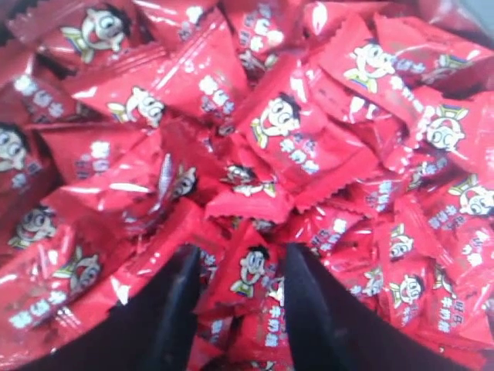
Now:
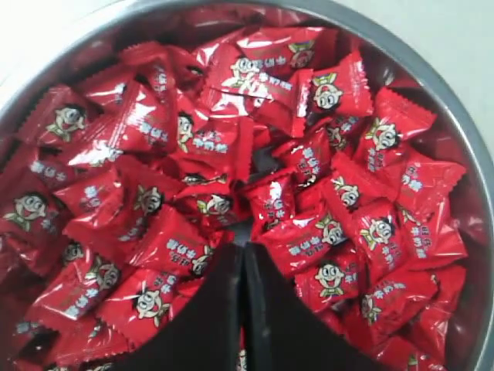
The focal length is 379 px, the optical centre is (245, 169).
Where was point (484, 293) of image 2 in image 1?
out of view
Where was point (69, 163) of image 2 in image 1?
[76, 94]
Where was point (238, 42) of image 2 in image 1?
[377, 19]
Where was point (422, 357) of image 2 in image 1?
out of view
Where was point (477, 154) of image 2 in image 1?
out of view
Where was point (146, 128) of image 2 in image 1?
[209, 87]
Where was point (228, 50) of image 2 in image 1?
[358, 25]
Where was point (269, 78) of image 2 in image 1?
[403, 88]
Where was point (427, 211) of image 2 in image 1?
[471, 288]
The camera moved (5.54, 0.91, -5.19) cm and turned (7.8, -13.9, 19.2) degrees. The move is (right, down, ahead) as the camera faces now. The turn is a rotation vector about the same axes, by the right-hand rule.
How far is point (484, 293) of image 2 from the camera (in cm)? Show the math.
Match in image 1: out of view, so can't triangulate
Depth by eye ≈ 16.5 cm
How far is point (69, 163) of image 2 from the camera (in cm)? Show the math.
Match in image 1: (76, 94)
Lens distortion: small
With the camera's turn undone = (76, 94) rotated by (-7.8, 13.9, -19.2) degrees = (171, 189)
Disparity in x = 171 − 69 = 102 px
Pixels from centre = 171 − 245 = -74 px
Depth = (focal length × move right − pixels from centre × move ahead) / disparity = (379 × 5.54 − (-74) × (-5.19)) / 102 = (2099.66 − 384.06) / 102 = 1715.6 / 102 = 16.8 cm
